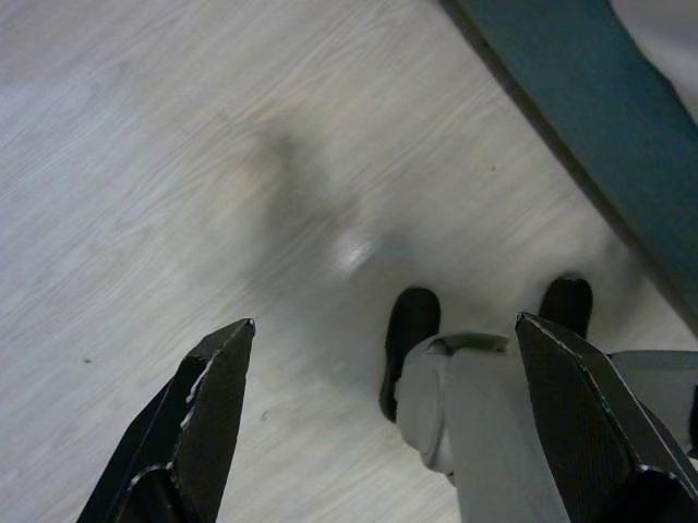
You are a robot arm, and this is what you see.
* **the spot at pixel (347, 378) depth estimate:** 60.4 centimeters
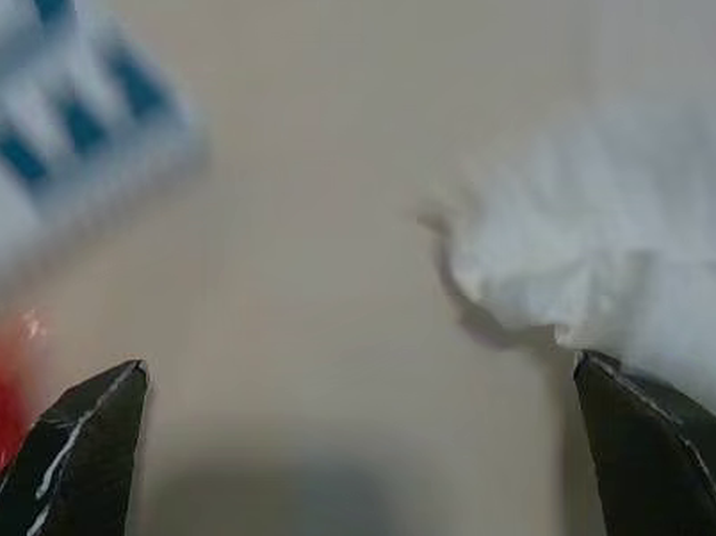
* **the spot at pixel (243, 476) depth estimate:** 10.8 centimeters
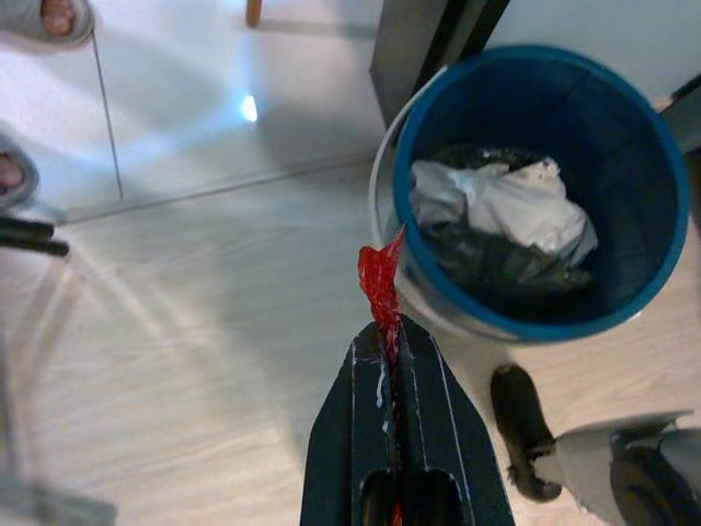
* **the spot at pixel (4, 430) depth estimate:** 57.0 centimeters
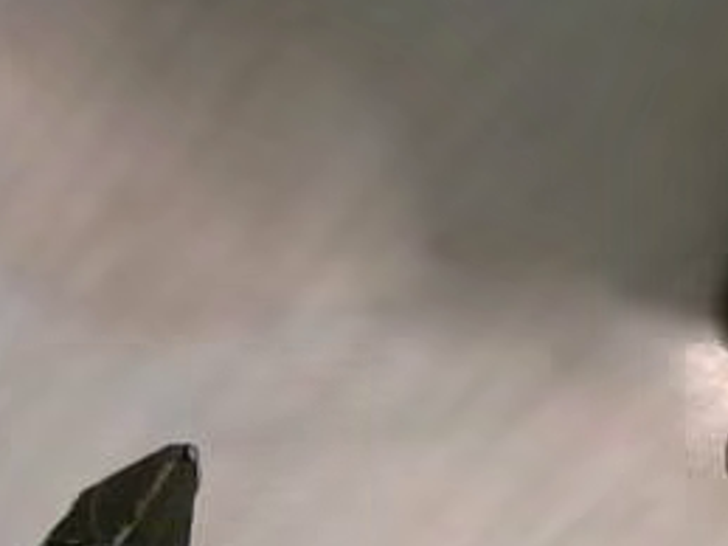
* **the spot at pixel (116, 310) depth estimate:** 67.8 centimeters
